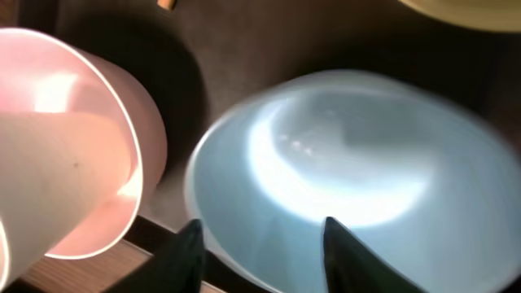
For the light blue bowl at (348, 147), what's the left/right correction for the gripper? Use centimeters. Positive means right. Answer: 4.9
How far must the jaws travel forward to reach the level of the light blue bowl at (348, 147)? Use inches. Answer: 2.3
